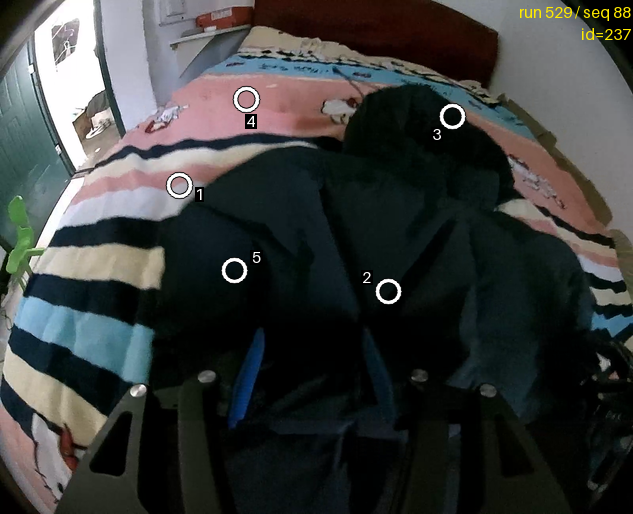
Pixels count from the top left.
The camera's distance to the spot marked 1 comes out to 0.255 m.
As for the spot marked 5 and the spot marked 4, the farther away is the spot marked 4.
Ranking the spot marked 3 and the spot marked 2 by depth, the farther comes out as the spot marked 3.
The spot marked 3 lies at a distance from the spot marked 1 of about 0.451 m.
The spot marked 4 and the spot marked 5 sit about 0.487 m from each other.
